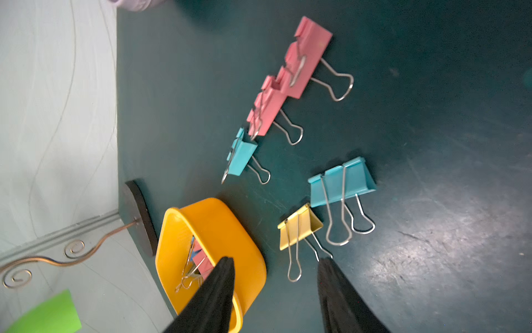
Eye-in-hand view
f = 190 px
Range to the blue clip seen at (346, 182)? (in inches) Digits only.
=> 5.9
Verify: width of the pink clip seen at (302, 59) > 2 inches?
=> no
